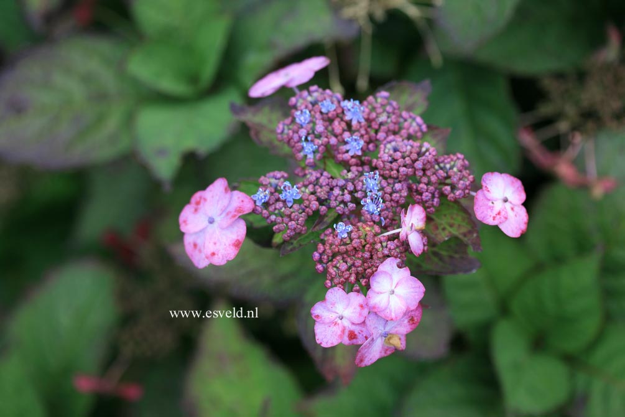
By how much does the camera's distance to the green leaf at x=258, y=274 exceed its distance to the petal at x=224, y=242?
approximately 6.0 cm
From this vantage point, how far off is the pink sterile floret at x=214, y=224?
approximately 26.2 cm
What distance separates the pink sterile floret at x=214, y=224 from the dark green leaf at x=474, y=114?
approximately 17.3 cm
How far is the spot at pixel x=395, y=170 from me, looking through this camera?
approximately 26.2 cm
Has the dark green leaf at x=474, y=114 got more than 30 cm of space between it and the camera? (yes/no)
yes
Hey, which is nearer the camera, the spot at pixel x=380, y=331 or the spot at pixel x=563, y=233?
the spot at pixel x=380, y=331
How far is the green leaf at x=258, y=274 away from the petal at x=224, y=242?
approximately 6.2 cm
